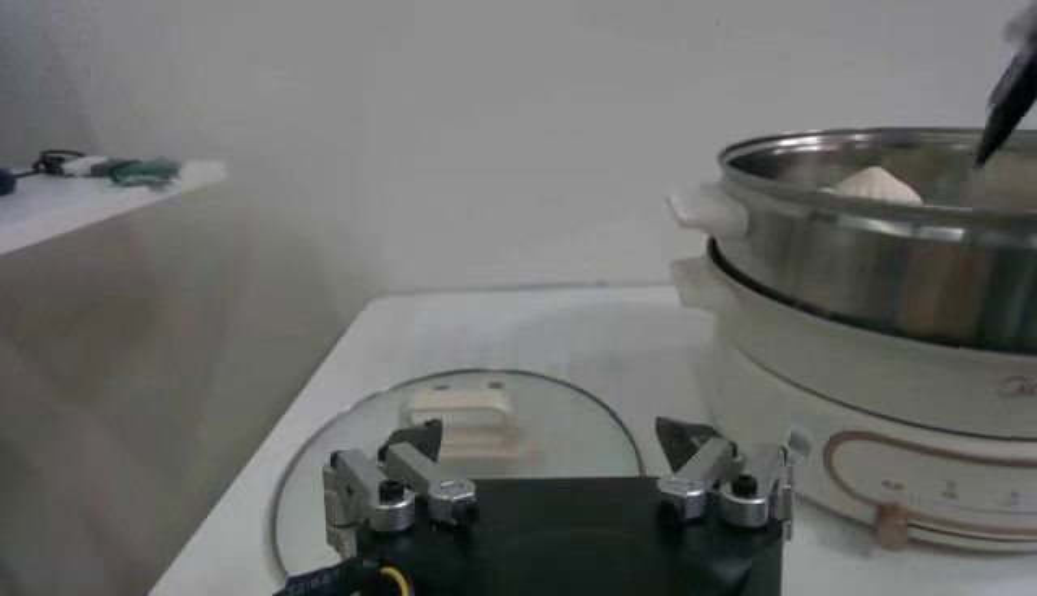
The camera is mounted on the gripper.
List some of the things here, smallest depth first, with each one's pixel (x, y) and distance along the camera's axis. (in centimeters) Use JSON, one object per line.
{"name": "metal steamer pot", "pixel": [956, 269], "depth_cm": 26.0}
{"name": "white electric cooker", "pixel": [906, 439], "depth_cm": 30.5}
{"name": "glass pot lid", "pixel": [496, 423], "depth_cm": 40.4}
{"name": "white shelf", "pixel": [41, 209], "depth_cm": 42.3}

